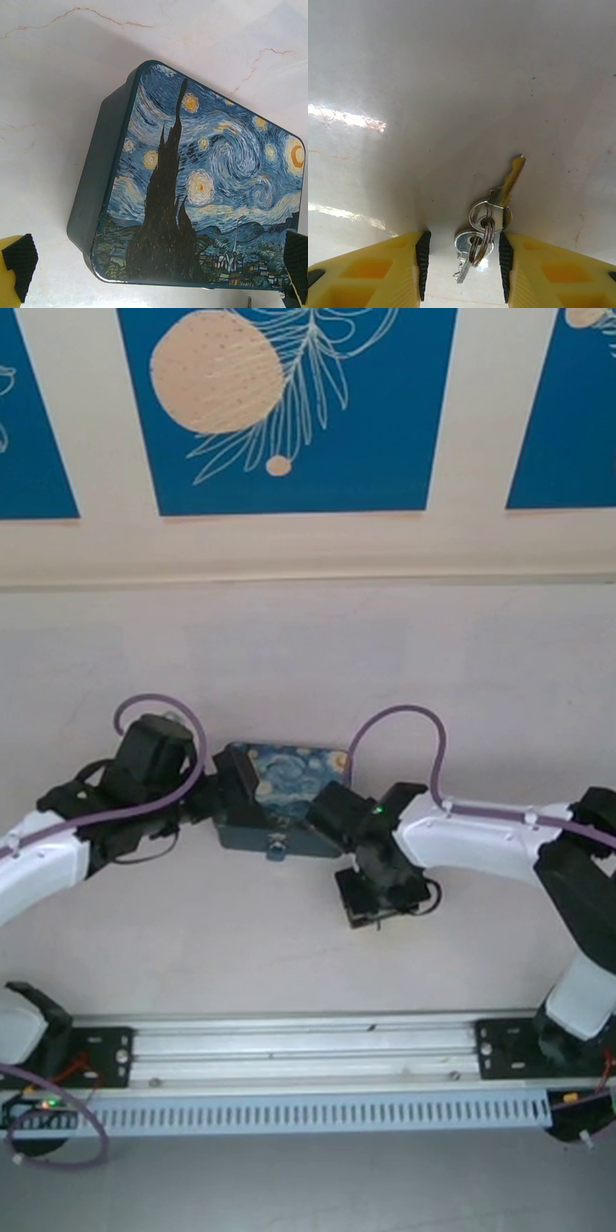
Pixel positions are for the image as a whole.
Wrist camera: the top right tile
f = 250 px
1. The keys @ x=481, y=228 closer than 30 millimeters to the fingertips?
Yes
